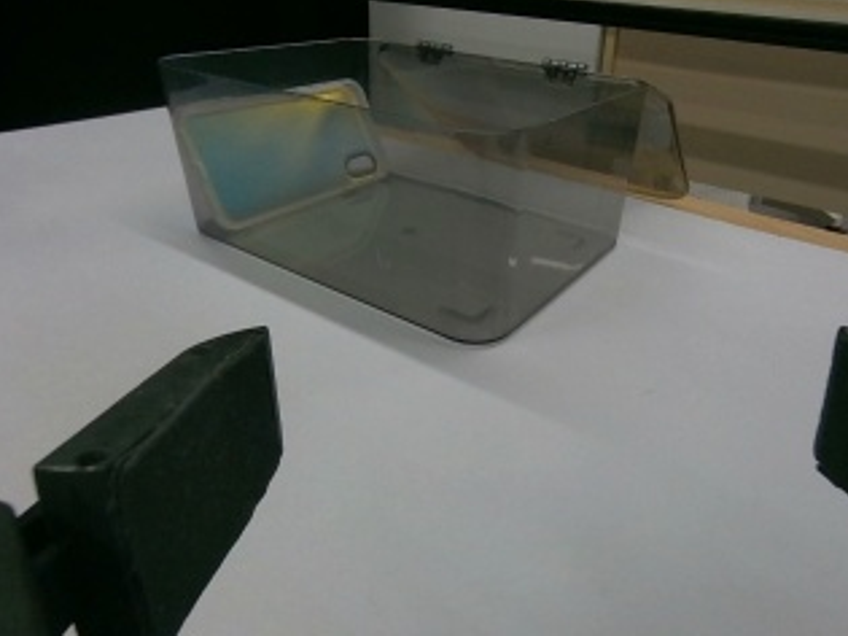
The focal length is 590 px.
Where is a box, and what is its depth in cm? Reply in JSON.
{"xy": [413, 171], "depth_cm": 24.1}
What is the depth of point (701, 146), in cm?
142.2
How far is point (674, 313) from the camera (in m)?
0.305
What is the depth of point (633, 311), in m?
0.306
